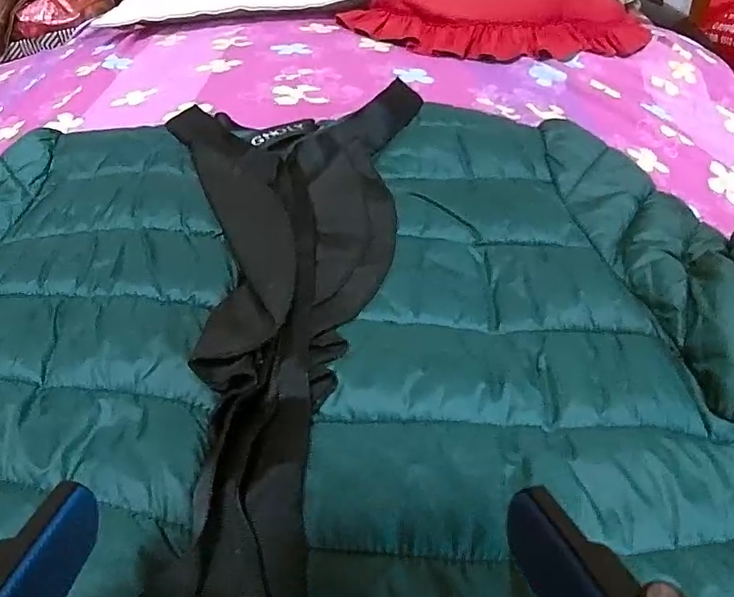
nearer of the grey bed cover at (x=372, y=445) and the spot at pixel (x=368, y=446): Not found.
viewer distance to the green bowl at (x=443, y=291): Not in frame.
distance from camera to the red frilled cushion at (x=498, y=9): 473 millimetres.
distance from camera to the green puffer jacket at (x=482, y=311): 219 millimetres.
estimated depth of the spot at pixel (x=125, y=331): 196 millimetres.
